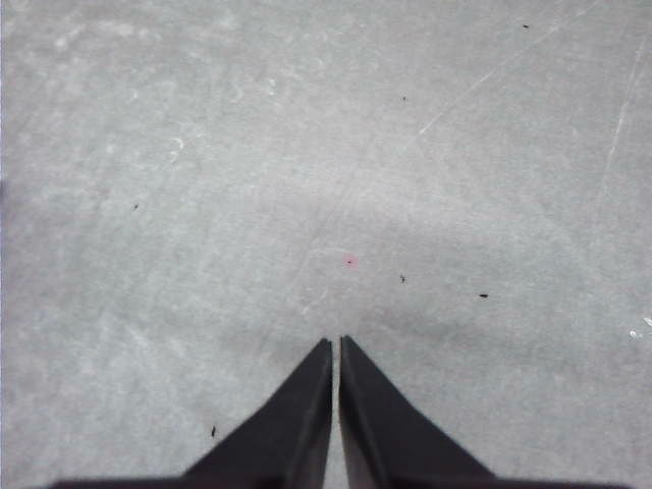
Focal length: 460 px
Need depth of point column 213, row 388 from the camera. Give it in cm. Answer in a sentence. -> The distance from the camera to point column 213, row 388 is 27.9 centimetres.
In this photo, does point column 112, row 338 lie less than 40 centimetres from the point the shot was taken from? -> Yes
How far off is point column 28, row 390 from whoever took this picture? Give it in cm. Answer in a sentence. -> In this image, the depth of point column 28, row 390 is roughly 28.0 centimetres.
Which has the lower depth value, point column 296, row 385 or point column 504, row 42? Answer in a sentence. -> When point column 296, row 385 and point column 504, row 42 are compared by distance to the camera, the closer is point column 296, row 385.
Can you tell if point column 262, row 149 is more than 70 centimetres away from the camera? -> No
